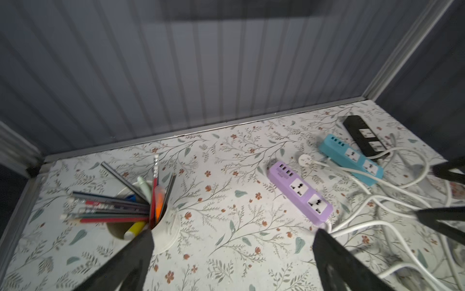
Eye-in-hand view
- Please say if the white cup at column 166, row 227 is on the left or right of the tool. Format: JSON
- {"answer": "left"}
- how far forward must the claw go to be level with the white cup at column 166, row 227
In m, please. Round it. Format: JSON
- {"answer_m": 0.12}
